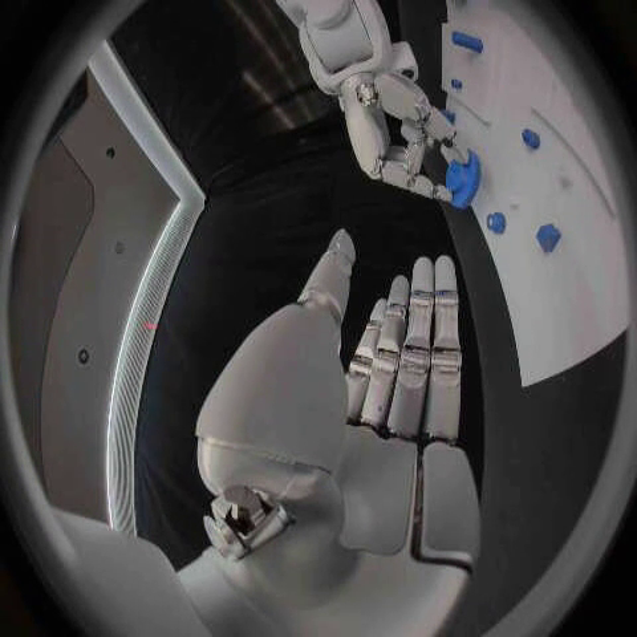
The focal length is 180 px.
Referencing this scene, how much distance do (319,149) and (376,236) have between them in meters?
0.801

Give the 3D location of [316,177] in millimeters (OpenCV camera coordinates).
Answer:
(-32, -706, 994)

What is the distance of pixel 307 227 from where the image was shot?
0.869 metres

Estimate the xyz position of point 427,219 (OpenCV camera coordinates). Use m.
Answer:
(0.490, -0.370, 0.708)

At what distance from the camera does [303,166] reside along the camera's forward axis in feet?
3.521

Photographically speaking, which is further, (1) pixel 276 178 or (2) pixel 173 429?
(1) pixel 276 178

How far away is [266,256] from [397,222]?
2.134 feet

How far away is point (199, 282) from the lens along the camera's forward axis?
3.218 feet

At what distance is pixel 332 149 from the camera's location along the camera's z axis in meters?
1.072

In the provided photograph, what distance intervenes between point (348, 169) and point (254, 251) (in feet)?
2.240

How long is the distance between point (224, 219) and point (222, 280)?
0.467 m

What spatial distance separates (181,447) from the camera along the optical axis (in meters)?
0.671

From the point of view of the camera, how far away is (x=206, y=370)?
2.525 feet

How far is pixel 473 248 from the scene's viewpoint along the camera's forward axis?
220 millimetres

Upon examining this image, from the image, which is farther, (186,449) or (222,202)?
(222,202)

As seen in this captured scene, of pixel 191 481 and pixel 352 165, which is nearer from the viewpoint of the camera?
pixel 191 481

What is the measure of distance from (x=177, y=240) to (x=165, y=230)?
0.408ft

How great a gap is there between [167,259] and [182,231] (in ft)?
0.752

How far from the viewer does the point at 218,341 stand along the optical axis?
0.801 metres

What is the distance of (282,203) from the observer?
0.991 m

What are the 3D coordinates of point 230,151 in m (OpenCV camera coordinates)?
(-0.708, -1.040, 1.069)
